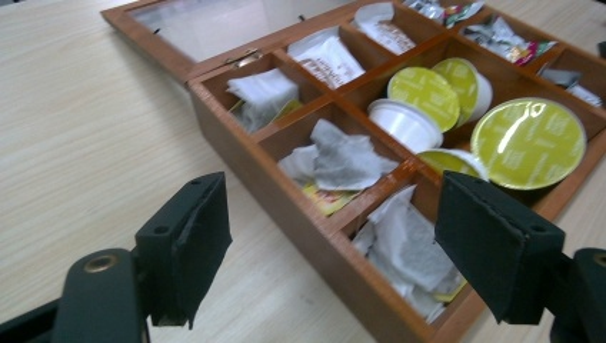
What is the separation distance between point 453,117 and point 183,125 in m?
0.198

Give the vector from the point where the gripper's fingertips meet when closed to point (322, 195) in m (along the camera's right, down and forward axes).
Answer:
(0.000, 0.005, 0.046)

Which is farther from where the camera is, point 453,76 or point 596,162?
point 453,76

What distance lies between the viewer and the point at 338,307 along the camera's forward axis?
0.550ft

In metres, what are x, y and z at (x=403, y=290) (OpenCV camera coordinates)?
(0.048, 0.056, 0.146)

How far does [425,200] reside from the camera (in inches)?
6.49

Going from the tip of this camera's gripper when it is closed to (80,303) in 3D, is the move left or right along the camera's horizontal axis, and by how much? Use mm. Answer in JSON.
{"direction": "left", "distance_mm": 48}

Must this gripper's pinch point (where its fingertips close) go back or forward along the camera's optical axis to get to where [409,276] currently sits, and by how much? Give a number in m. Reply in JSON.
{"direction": "forward", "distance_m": 0.033}

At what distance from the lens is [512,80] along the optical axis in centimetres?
22.4

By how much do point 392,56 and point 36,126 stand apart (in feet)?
0.880

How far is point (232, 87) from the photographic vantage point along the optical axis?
200 mm

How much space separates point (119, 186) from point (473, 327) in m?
0.229

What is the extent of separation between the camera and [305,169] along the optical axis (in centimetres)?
17.4

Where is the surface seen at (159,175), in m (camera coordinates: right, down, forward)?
(-0.098, 0.002, 0.211)

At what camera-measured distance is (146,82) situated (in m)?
0.265

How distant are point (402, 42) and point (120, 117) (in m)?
0.232

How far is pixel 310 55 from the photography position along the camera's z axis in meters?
0.230

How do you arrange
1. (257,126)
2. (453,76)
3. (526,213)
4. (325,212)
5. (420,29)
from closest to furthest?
(526,213) → (325,212) → (257,126) → (453,76) → (420,29)

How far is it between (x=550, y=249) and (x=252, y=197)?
0.540 feet

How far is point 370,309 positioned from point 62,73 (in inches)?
12.15

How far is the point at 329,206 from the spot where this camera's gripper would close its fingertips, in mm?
42

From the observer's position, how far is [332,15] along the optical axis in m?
0.251

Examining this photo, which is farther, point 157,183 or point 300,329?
point 157,183

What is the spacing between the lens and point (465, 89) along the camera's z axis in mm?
216

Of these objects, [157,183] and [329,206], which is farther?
[157,183]

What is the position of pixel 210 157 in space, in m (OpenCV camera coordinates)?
(-0.066, -0.010, 0.222)

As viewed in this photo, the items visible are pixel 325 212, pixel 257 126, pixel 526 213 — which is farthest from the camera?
pixel 257 126
